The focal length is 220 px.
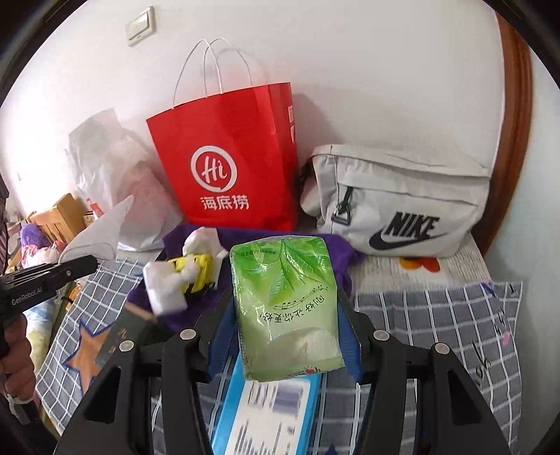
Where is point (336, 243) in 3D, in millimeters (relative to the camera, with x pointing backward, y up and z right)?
(-335, -8, 82)

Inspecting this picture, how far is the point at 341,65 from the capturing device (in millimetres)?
274

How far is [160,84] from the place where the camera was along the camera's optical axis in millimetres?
320

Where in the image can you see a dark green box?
[123,336]

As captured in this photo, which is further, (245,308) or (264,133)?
(264,133)

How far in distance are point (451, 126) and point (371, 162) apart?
0.787ft

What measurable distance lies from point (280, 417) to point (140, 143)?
0.60 meters

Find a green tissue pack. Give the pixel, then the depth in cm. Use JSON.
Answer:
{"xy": [285, 308], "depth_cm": 9.8}

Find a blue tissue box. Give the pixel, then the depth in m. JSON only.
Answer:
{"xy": [270, 410], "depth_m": 0.154}

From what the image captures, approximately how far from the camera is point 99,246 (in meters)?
0.15

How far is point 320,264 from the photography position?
11.1cm

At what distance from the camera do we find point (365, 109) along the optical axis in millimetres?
322

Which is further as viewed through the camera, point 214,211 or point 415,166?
point 214,211

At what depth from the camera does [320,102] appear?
32.9 cm

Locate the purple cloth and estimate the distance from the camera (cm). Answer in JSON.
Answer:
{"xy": [343, 251], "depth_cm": 31.8}

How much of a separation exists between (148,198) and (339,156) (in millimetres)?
363

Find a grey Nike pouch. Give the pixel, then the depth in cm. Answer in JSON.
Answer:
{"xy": [396, 207], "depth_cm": 28.8}

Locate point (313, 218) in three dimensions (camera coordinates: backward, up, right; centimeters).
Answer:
(-42.1, 3.9, 5.8)

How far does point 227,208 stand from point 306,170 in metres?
0.16

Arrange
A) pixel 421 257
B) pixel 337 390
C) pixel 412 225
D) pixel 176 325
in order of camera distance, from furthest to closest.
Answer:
pixel 421 257 → pixel 412 225 → pixel 176 325 → pixel 337 390

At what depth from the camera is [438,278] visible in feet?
0.96

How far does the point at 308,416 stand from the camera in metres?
0.15
